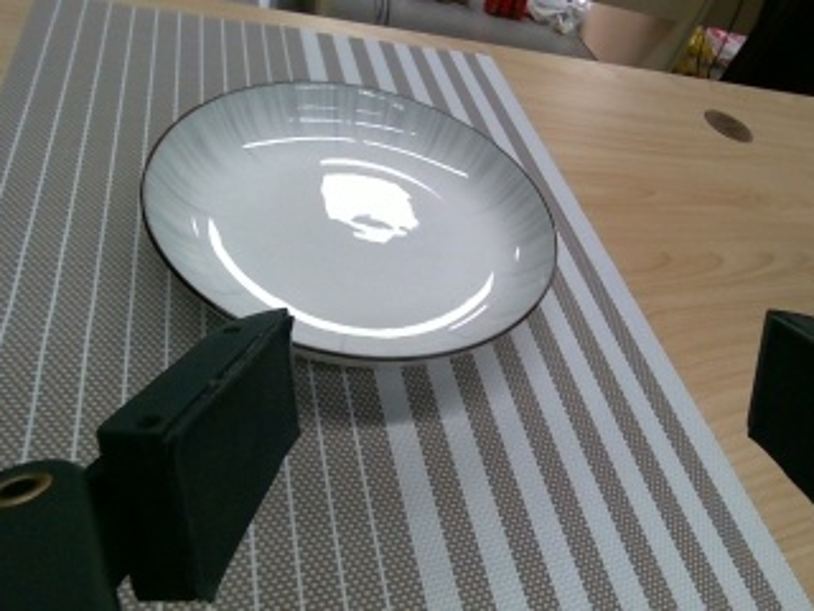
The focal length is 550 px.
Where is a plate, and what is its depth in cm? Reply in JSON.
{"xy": [339, 210], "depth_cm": 27.9}
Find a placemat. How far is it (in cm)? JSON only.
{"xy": [507, 477], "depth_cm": 21.3}
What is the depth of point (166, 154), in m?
0.229
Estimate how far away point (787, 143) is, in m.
0.512
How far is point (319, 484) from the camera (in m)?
0.191
